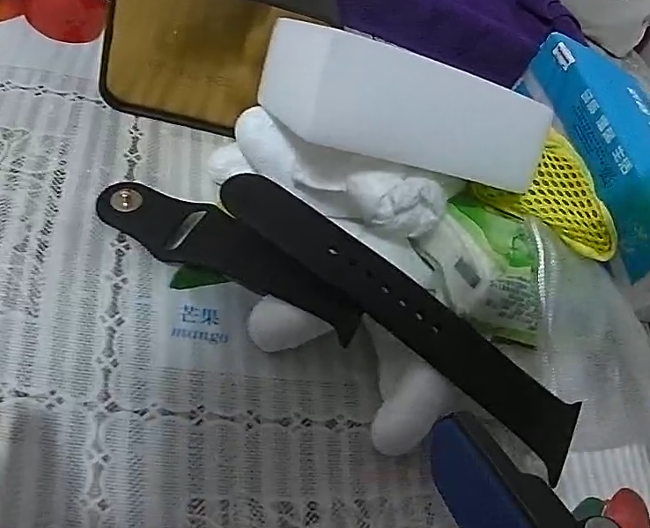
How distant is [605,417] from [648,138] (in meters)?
0.145

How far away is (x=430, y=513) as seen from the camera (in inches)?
6.06

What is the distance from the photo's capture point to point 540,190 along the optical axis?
0.724 feet

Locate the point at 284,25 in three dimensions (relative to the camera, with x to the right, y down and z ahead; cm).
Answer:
(-1.0, -7.1, 15.1)

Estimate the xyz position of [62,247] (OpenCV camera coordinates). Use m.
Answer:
(-0.080, -0.005, 0.151)

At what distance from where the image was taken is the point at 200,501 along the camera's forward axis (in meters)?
0.129

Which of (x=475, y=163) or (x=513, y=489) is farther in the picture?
(x=475, y=163)

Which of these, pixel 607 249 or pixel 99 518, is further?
pixel 607 249

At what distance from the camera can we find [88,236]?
0.157m

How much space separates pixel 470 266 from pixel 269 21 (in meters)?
0.102

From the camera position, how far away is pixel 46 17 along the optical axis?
0.205 metres

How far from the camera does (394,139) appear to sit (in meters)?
0.141

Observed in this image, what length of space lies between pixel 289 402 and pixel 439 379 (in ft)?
0.145

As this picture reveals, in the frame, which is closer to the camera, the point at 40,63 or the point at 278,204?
the point at 278,204

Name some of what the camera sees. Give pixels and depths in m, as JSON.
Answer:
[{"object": "white glove", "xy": [340, 178], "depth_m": 0.156}, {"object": "white block", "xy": [393, 99], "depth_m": 0.139}, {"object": "black watch strap", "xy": [358, 284], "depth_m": 0.152}, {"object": "blue pack", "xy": [613, 125], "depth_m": 0.246}]

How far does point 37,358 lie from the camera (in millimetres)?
130

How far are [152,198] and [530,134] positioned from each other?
12.4 cm

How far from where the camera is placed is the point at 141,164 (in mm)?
182
